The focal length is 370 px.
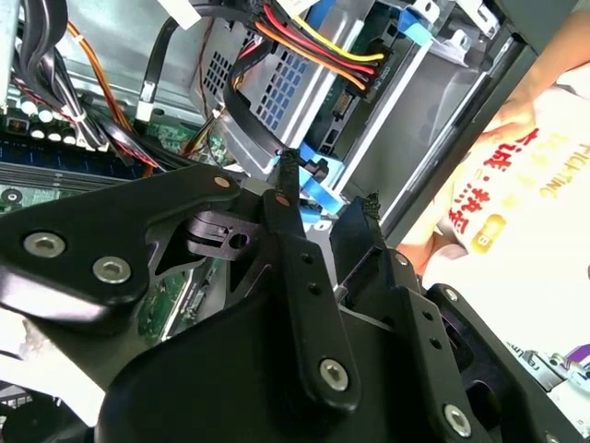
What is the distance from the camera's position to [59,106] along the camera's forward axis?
181 millimetres

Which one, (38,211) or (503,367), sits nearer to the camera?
(38,211)

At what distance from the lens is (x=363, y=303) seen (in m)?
0.118

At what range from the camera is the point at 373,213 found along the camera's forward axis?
14.7 cm

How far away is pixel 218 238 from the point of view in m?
0.108

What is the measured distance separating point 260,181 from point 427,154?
0.126 metres

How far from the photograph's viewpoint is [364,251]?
132mm

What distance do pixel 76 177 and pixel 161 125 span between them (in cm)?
7.1

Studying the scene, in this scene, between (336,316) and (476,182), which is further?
(476,182)

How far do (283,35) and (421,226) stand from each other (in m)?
0.431

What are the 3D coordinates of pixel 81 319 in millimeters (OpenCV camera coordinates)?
(-36, 17, 62)

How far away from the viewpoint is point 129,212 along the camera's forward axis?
3.17 inches

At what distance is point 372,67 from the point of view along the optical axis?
16.3 cm

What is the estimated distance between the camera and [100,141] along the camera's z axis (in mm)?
208

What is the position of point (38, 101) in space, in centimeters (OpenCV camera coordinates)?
(-15.8, -7.3, 22.3)

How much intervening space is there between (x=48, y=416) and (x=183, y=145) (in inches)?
9.24

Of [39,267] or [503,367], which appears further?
[503,367]
